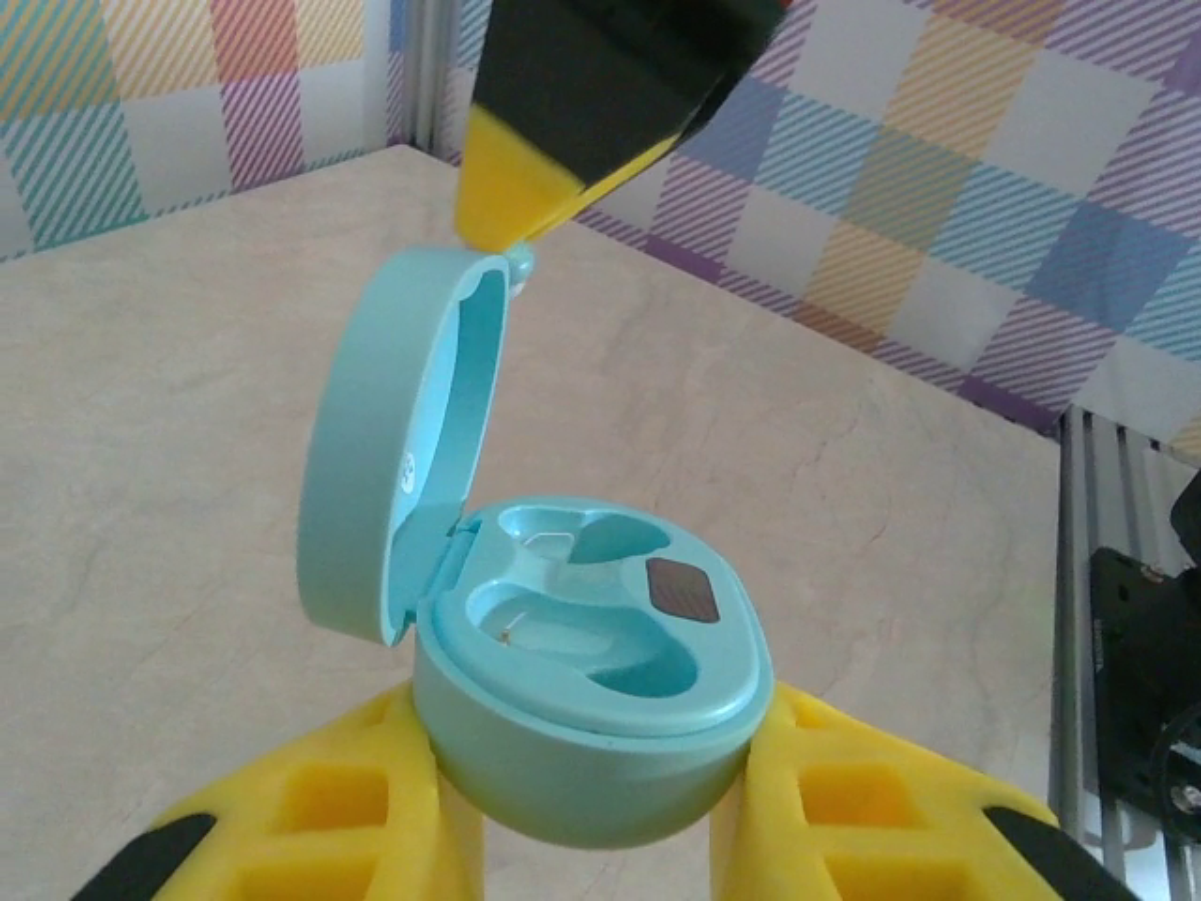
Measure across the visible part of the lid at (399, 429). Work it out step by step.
Physical span ≈ 4.1 cm
Endpoints: (343, 632), (449, 250)
Apparent span = √((449 − 343)² + (632 − 250)²) = 396 px
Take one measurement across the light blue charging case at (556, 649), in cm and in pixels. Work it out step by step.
Physical span ≈ 5.7 cm
Endpoints: (349, 325), (672, 830)
Apparent span = √((672 − 349)² + (830 − 325)²) = 599 px
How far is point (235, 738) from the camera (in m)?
0.298
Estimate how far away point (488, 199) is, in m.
0.198
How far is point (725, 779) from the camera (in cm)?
7.0
